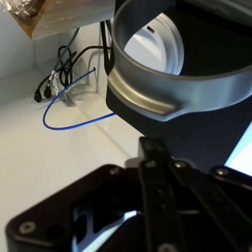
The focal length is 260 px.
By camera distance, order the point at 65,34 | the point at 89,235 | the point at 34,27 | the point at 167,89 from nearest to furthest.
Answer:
the point at 89,235 < the point at 167,89 < the point at 34,27 < the point at 65,34

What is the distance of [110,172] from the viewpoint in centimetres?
11.7

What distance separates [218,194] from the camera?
3.95 inches

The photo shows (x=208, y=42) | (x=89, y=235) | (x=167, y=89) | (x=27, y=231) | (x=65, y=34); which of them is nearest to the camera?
(x=27, y=231)

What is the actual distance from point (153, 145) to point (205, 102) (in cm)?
4.7

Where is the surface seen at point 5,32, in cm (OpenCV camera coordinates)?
(-41.2, -32.0, 84.4)

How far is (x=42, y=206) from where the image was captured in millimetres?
93

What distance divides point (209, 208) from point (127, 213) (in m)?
0.052

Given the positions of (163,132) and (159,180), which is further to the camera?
(163,132)

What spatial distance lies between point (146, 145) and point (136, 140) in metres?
0.680

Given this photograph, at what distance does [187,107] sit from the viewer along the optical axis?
6.88 inches

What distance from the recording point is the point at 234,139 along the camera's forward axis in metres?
0.286

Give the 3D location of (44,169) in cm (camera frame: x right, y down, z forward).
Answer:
(-24.5, 12.9, 75.1)

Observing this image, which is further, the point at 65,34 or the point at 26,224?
the point at 65,34

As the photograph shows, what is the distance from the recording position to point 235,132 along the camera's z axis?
11.12 inches

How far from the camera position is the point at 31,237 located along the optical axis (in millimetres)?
78

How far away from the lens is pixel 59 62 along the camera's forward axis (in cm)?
85.7

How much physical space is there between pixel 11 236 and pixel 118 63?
14.2 cm

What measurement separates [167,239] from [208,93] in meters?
0.112

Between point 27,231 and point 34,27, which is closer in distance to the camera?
point 27,231

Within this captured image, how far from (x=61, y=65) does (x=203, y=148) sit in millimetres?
720

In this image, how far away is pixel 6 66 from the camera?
3.070 ft

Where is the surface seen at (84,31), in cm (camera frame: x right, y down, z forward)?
(-14.6, -32.9, 88.2)
